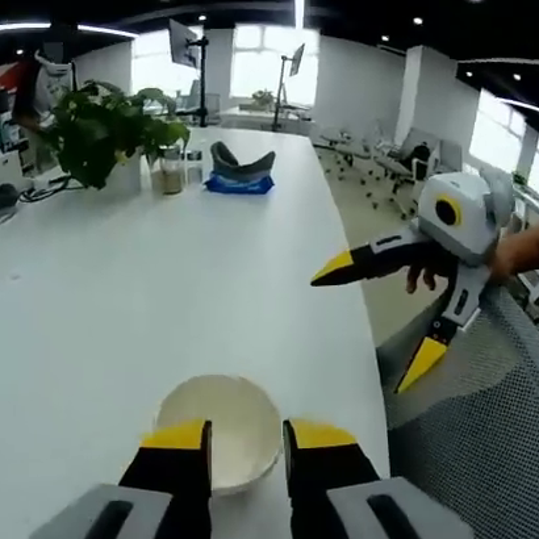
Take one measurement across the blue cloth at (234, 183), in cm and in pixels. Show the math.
Real size ~ 17.6 cm
Edge pixels: (205, 182), (272, 185)
Apparent size = sqrt((272 - 205)**2 + (185 - 182)**2) = 67 px
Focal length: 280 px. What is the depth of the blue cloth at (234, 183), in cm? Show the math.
Distance from the camera = focal length * real size / apparent size = 280 * 17.6 / 67 = 73.6 cm
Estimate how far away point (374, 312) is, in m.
1.631
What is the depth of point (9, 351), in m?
0.276
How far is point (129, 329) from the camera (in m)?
0.332
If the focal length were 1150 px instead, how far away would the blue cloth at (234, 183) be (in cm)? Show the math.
Distance from the camera = focal length * real size / apparent size = 1150 * 17.6 / 67 = 302.1 cm
